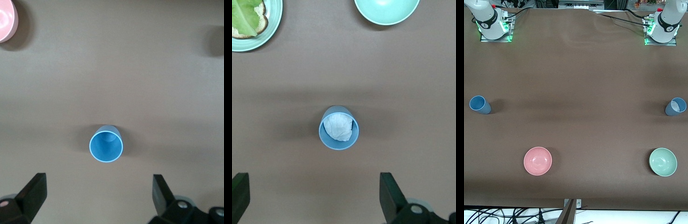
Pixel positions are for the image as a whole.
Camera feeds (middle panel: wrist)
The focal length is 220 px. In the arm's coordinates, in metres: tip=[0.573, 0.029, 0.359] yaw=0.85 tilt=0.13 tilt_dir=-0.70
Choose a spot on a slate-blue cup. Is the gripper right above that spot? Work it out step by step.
Slate-blue cup: at (338, 142)
Where the gripper would land: (324, 86)
Error right in the image ≈ 0.029 m
Error up in the image ≈ -0.109 m
Image right, in the arm's axes = (cos(yaw), sin(yaw)) = (cos(0.85), sin(0.85)) = (0.660, 0.751)
Image up, in the arm's axes = (-sin(yaw), cos(yaw)) = (-0.751, 0.660)
Move = error right · image right + error up · image up = 0.029 · (0.660, 0.751) + (-0.109) · (-0.751, 0.660) = (0.101, -0.050) m
Goal = tip + move = (0.573, 0.029) + (0.101, -0.050) = (0.674, -0.021) m
Distance to move = √(0.101² + (-0.050)²) = 0.113 m
Lined up (within 0.02 m)? 0.113 ≥ 0.02, so no
